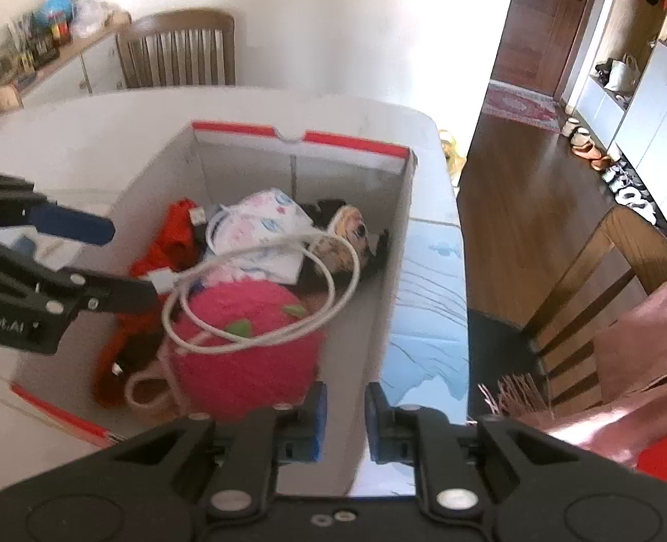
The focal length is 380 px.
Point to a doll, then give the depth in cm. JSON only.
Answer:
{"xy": [349, 226], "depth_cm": 29.2}

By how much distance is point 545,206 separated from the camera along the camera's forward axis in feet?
5.355

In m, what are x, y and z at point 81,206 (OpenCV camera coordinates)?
(-0.325, -0.089, 0.413)

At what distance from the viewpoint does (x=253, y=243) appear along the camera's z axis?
279 millimetres

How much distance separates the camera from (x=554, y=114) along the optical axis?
2329 mm

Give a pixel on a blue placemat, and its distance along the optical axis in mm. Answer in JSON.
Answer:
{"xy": [425, 310], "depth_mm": 335}

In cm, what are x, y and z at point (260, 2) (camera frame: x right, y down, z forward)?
(-24.6, -88.4, 101.2)

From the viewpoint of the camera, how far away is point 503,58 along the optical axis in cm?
236.8

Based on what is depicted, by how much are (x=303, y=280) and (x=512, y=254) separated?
1.341 metres

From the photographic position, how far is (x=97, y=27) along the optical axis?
0.946 m

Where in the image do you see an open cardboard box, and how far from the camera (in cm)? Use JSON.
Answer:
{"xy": [398, 257], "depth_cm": 23.3}

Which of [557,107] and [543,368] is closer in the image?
[543,368]

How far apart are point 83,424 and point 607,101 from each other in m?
2.891

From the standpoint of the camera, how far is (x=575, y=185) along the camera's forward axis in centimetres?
179.1

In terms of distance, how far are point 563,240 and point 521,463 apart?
1.741 m

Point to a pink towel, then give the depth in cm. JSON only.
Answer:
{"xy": [662, 340], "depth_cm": 34.5}

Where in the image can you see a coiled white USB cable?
[339, 289]

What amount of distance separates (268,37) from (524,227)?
4.159 ft

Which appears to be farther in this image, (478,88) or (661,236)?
(478,88)

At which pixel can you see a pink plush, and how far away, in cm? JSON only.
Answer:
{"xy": [246, 361], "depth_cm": 20.5}

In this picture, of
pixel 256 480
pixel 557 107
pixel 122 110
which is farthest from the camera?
pixel 557 107

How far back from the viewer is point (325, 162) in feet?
1.090

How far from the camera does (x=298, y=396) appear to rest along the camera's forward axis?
0.226 m
